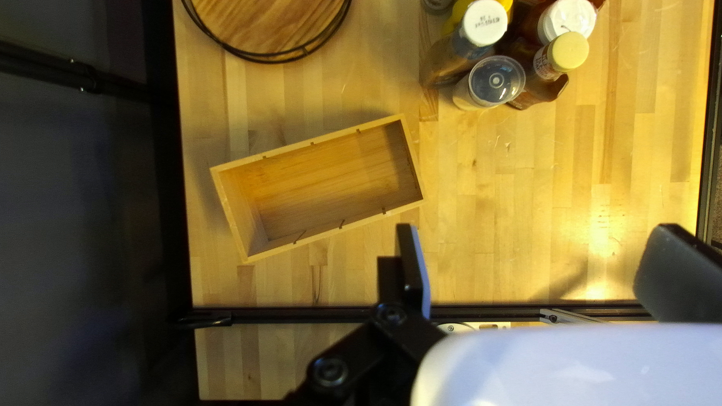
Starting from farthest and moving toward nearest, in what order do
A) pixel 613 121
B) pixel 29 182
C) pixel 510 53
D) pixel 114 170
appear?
pixel 114 170
pixel 613 121
pixel 29 182
pixel 510 53

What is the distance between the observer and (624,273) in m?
0.610

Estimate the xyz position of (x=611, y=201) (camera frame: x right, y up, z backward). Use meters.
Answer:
(0.372, 0.002, -0.599)

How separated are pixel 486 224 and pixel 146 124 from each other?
645 mm

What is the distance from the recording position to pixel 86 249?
613mm

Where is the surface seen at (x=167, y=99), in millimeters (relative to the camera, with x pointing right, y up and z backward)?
(-401, 213, -842)

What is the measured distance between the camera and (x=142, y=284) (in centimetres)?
73.5

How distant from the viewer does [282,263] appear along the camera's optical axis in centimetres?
62.6

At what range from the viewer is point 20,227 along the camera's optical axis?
508 mm

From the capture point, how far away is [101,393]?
622 mm

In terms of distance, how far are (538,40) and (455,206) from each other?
247 mm

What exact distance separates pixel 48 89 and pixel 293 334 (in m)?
0.498

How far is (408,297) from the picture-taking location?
0.359ft

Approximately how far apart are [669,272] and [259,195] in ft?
1.759

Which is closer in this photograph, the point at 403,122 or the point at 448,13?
the point at 403,122

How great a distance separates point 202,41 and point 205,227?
0.898 ft

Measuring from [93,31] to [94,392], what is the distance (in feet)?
1.861

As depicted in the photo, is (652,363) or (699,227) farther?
(699,227)

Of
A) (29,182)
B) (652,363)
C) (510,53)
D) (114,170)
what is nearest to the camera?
(652,363)

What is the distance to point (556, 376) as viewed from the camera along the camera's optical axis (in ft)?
0.228

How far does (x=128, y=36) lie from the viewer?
74.2 centimetres

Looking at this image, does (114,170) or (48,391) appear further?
(114,170)

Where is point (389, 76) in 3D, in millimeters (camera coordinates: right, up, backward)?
(42, 184, -591)
